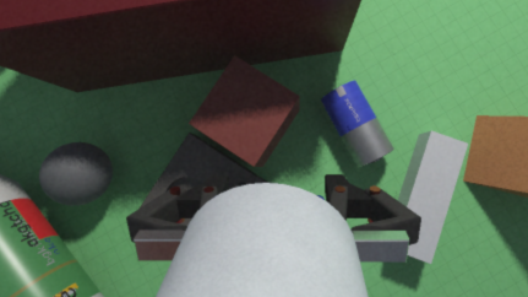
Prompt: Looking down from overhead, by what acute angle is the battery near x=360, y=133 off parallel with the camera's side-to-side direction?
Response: 63°.

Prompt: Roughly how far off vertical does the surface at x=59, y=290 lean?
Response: 29°.

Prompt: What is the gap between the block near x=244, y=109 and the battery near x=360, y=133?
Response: 0.014 m.

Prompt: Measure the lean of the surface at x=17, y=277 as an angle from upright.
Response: 53°.

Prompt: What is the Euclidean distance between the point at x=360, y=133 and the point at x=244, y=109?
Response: 0.072 m.

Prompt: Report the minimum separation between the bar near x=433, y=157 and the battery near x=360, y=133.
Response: 0.016 m.

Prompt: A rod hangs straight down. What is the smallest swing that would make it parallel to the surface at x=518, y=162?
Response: 35°.

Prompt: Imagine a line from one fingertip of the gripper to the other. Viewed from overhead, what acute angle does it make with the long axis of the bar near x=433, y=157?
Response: 70°.

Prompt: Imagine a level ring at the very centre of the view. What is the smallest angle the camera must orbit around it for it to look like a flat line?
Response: 83°.

